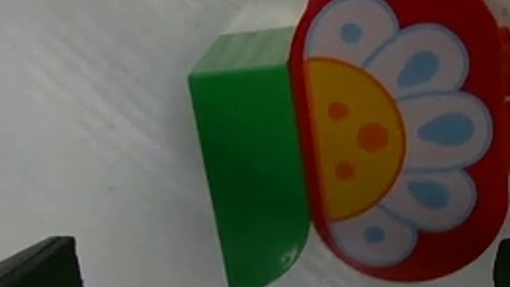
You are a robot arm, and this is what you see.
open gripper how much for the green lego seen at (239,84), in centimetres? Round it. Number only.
2
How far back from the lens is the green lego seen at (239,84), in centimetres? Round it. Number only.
14
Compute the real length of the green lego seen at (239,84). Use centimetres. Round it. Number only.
5
